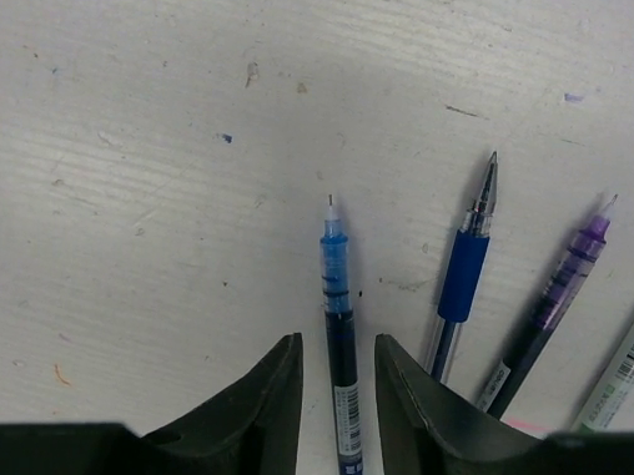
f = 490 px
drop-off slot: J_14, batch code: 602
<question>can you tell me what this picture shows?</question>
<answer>a dark gripper is reaching over a scuffed white surface with several pens lying on it.</answer>
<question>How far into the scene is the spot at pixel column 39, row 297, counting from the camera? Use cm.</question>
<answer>17.4</answer>
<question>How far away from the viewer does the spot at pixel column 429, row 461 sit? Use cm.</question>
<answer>5.9</answer>
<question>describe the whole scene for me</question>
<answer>a few pens lie on a pale, marked-up surface, mostly toward the middle and right, with their tips pointing up the image. two black gripper fingers come in from the bottom, on either side of one of the blue pens. the left side of the surface is empty apart from small stains and specks.</answer>
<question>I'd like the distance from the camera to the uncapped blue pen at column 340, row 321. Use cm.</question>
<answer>16.1</answer>
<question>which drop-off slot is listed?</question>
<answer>the drop-off slot is J_14.</answer>
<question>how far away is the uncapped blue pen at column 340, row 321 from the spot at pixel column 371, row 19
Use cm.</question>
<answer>9.2</answer>
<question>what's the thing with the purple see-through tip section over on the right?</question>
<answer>a purple pen</answer>
